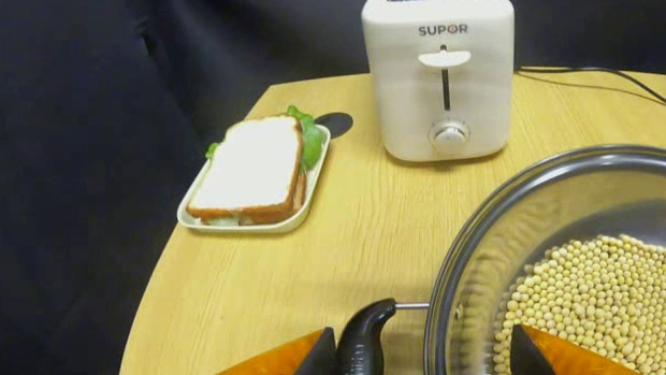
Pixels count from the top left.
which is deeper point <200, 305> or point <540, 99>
point <540, 99>

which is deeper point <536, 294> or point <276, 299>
point <276, 299>

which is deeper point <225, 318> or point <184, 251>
point <184, 251>

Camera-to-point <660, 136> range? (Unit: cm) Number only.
23.4

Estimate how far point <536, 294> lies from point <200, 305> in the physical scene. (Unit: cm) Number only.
23.9

